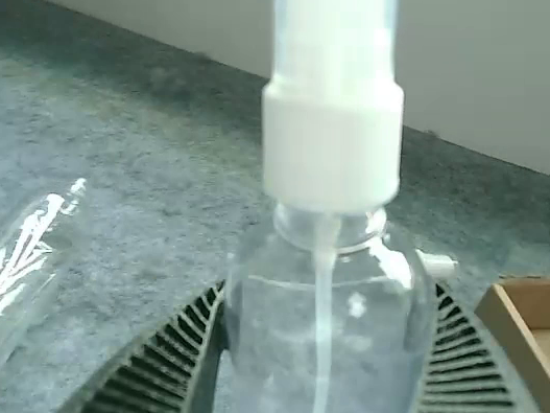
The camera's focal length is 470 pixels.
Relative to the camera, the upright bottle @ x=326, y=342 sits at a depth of 95 mm.
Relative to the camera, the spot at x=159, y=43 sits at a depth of 509 mm.
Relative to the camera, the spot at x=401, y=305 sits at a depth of 95 mm.
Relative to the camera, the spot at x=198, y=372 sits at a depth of 93 mm.
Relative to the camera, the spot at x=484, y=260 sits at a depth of 326 mm.
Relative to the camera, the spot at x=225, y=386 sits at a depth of 222 mm.
